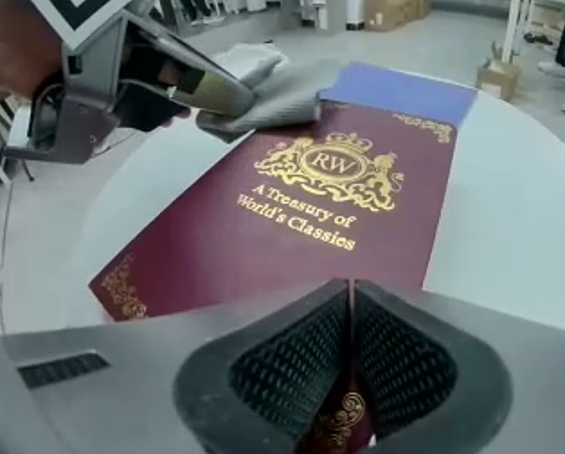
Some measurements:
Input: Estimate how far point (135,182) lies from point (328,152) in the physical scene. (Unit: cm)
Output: 21.2
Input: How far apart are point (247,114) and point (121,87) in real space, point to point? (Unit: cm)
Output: 10.1
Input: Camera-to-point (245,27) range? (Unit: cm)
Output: 278.9
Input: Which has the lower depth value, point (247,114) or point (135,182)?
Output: point (247,114)
